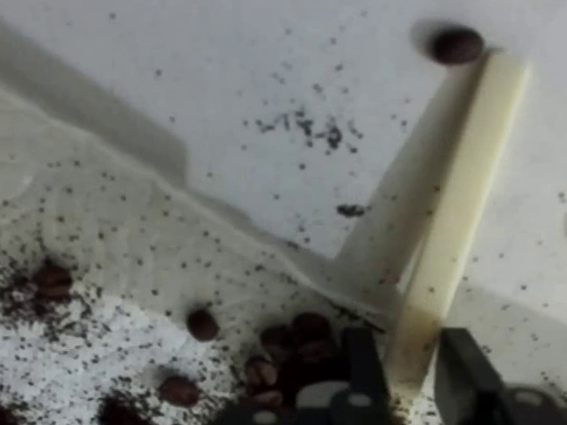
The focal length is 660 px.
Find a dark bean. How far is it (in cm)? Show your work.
Position in the image: (459, 44)
Edge pixels: (431, 46), (484, 46)
Size in pixels = 484 − 431 = 53 px
Actual size ≈ 1.2 cm
Depth = focal length × actual size / size in pixels = 660 × 1.2 / 53 = 14.9 cm
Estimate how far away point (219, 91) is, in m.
0.151
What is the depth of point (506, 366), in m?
0.182
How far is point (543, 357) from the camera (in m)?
0.181
